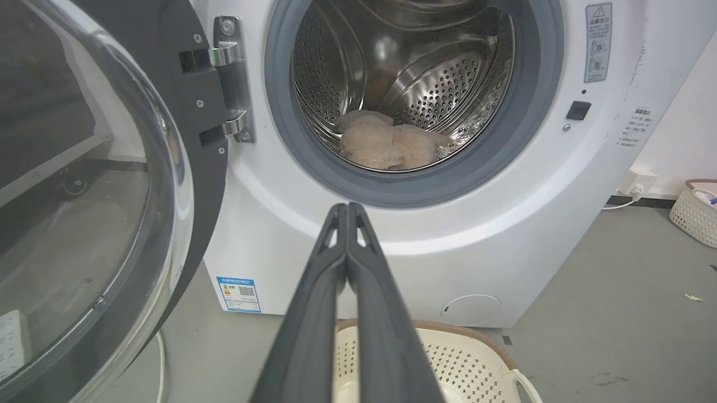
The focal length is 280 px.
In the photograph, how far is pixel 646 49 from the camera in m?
0.263

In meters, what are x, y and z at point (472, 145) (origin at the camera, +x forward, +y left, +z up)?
(0.414, -0.181, 0.074)

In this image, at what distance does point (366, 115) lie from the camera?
0.558m

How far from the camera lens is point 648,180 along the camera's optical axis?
93.2cm

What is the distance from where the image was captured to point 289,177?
39.2 cm

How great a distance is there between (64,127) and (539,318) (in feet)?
2.760

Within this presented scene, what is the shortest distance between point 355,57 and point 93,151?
0.557 m

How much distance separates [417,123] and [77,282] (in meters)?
0.620

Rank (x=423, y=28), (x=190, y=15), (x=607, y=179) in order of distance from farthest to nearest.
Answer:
(x=423, y=28) > (x=607, y=179) > (x=190, y=15)

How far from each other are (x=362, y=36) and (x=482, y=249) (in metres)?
0.517

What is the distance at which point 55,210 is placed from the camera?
201 millimetres

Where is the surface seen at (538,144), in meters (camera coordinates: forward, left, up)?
(0.349, -0.240, 0.064)

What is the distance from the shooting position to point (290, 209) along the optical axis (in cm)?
41.9

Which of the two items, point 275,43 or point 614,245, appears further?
point 614,245

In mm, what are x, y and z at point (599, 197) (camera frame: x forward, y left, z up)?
(365, -341, -5)

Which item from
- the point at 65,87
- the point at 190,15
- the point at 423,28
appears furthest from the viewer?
the point at 423,28

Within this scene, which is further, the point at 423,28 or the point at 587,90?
the point at 423,28

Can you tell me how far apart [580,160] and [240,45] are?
439 mm

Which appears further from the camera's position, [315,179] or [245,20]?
[315,179]

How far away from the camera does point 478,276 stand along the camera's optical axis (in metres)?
0.470

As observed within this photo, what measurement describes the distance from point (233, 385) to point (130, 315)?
1.223ft

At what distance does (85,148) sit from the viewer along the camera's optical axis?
193 mm

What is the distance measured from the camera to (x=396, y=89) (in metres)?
0.663
